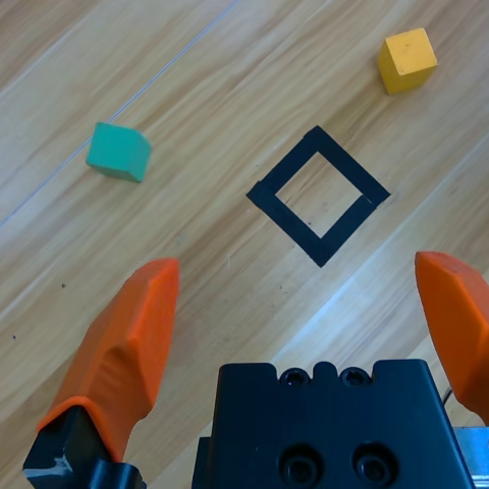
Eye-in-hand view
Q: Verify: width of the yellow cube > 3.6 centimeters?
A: Yes
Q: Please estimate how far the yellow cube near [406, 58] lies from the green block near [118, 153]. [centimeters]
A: Roughly 27.9 centimeters
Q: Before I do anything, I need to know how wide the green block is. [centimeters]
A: Roughly 5.2 centimeters
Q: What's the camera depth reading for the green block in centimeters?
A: Roughly 36.0 centimeters
